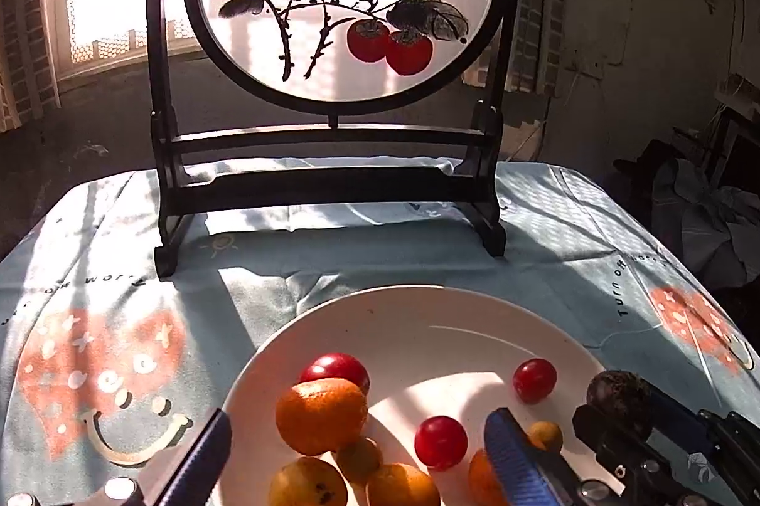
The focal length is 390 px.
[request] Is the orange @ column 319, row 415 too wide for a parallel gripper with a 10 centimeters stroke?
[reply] nope
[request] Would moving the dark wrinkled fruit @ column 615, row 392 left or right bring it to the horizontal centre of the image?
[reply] left
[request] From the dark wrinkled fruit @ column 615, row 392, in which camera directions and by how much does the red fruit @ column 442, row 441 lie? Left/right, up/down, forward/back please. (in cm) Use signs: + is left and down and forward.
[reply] (+7.2, +3.3, +5.2)
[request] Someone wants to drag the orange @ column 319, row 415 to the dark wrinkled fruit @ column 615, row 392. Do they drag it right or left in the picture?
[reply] right
